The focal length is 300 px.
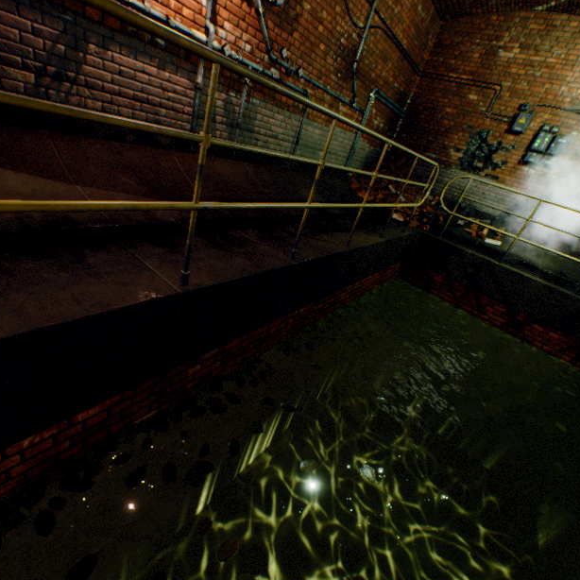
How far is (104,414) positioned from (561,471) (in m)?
4.48

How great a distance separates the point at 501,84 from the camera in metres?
7.07

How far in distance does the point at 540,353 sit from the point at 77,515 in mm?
7333

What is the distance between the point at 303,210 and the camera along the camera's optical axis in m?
4.58

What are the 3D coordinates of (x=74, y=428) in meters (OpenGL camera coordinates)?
(-1.37, -0.88, -1.93)

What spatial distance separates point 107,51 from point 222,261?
7.86 feet

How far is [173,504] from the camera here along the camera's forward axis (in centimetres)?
377

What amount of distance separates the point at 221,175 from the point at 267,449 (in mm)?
4970

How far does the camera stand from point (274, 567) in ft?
16.0

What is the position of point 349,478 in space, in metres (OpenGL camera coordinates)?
(1.28, -4.07, -6.62)

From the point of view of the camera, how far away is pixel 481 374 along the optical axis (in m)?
6.66

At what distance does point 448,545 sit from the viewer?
5927mm

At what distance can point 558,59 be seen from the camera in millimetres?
6443

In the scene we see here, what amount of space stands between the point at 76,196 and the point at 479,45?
933cm

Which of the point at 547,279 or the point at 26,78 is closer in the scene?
the point at 26,78

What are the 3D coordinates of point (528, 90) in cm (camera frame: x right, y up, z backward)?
(542, 454, -682)

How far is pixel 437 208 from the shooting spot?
322 inches

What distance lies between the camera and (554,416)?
6.05m

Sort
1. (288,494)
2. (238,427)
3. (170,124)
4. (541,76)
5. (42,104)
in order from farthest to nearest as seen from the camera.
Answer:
(541,76) > (288,494) > (238,427) > (170,124) > (42,104)

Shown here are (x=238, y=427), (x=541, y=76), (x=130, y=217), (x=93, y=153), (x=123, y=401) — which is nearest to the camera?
(x=123, y=401)

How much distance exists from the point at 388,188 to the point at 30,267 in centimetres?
790

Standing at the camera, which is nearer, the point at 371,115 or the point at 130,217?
the point at 130,217

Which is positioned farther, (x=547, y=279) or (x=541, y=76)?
(x=541, y=76)
